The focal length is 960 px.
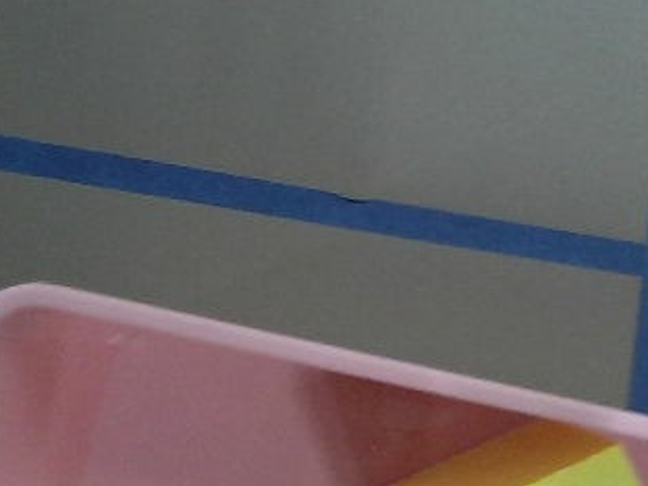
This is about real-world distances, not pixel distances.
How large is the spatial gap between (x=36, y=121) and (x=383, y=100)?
11.1 centimetres

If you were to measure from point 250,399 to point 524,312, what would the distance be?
0.303 feet

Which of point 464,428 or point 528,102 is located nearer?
point 464,428

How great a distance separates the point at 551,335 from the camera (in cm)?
31.1

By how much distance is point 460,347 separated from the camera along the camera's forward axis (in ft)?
1.017

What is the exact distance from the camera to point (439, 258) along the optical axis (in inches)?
12.28

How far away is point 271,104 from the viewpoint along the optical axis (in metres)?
0.314

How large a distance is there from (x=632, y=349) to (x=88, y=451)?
0.174m

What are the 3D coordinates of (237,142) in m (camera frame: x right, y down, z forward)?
(-0.028, -0.033, 0.313)

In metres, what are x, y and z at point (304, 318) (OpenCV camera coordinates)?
(-0.006, 0.024, 0.310)

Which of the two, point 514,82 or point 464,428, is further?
point 514,82

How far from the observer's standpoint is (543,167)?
12.41 inches

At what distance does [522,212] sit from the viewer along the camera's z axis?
0.314 meters

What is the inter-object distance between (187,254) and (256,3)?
8.5 centimetres

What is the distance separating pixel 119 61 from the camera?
31.3 cm

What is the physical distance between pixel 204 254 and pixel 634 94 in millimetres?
152

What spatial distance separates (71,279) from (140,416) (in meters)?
0.050

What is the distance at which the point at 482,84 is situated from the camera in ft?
1.038

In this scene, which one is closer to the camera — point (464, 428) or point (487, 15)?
point (464, 428)

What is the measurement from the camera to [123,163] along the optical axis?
0.311 metres

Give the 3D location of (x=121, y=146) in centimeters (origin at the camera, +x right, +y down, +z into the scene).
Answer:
(-6.4, -3.1, 31.2)
